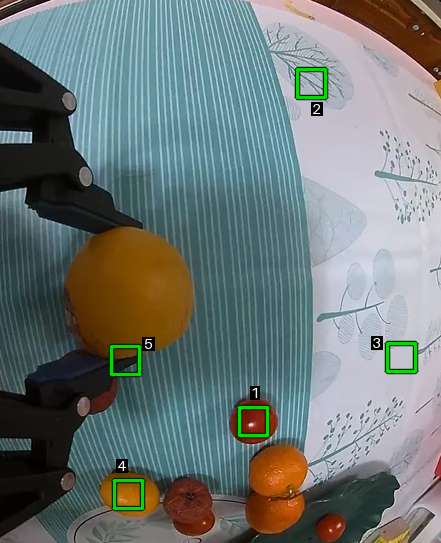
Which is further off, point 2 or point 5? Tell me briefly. That would be point 2.
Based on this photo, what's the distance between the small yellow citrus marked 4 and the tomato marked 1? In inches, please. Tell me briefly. About 3.4 inches, straight-line.
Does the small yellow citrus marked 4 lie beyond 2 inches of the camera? Yes.
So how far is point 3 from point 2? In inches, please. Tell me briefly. That's roughly 9.4 inches.
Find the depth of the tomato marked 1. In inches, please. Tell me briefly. The depth is 4.9 inches.
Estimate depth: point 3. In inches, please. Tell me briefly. Looks like 7.4 inches.
